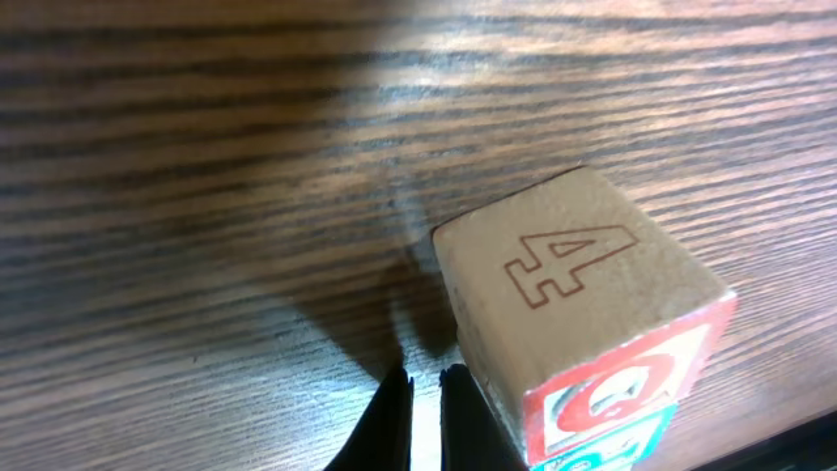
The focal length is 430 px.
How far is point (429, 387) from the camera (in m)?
0.102
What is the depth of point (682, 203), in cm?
8.6
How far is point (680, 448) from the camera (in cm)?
24.3
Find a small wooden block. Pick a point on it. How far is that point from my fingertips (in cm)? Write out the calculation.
Where the fingertips would meet: at (416, 387), depth ≈ 9.5 cm
Small wooden block: at (594, 309), depth ≈ 5.3 cm
Forward = object depth - fingertip depth = 5.3 - 9.5 = -4.2 cm
Right of the fingertips ≈ 2.3 cm
Down from the fingertips ≈ -2.5 cm
Straight-line distance = √(forward² + right² + down²) = √((-4.2)² + 2.3² + (-2.5)²) = 5.4 cm
